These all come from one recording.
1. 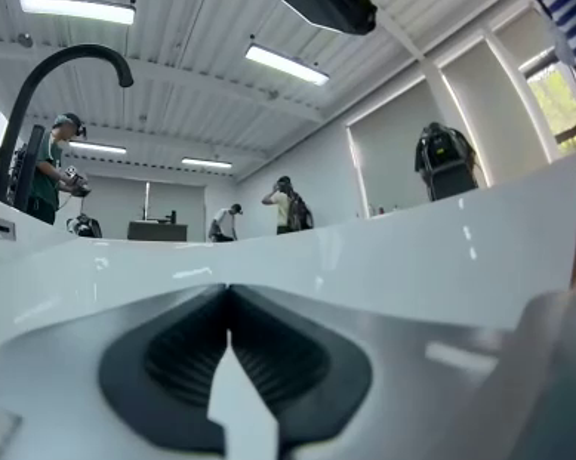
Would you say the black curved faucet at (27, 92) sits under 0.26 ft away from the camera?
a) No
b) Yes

a

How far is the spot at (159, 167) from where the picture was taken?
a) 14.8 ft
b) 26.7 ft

a

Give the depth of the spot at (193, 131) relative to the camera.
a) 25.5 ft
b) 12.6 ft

b

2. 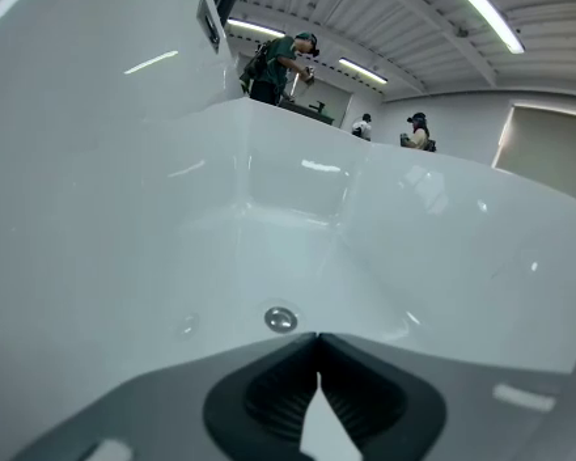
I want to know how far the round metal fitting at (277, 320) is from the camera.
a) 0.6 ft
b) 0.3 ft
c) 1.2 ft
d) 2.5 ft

c

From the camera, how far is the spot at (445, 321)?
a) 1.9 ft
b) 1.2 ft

b

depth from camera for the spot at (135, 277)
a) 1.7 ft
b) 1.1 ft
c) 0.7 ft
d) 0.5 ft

b

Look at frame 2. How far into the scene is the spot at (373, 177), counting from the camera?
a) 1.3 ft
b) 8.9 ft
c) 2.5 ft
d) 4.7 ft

c

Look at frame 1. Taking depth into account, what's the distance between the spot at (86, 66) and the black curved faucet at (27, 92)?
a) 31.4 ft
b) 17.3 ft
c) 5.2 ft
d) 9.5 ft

d

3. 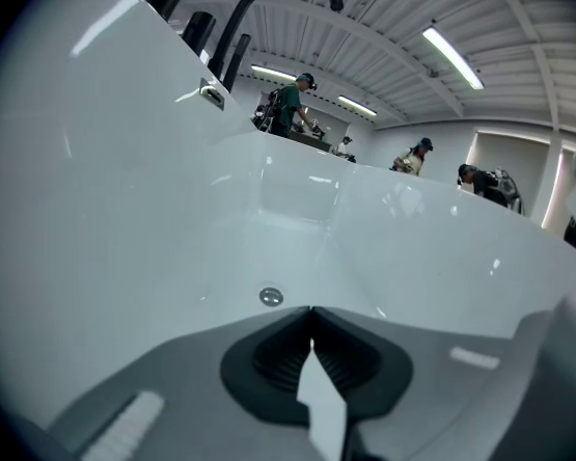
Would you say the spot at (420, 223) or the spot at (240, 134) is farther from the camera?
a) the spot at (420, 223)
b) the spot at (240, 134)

b

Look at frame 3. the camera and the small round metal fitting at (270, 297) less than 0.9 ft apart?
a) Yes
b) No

b

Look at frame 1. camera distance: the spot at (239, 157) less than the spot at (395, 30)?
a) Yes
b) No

b

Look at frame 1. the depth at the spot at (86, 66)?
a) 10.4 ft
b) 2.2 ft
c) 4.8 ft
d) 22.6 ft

c

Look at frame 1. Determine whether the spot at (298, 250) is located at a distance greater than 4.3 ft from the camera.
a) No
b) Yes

a

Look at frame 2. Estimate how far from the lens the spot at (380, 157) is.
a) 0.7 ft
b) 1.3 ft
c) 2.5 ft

c

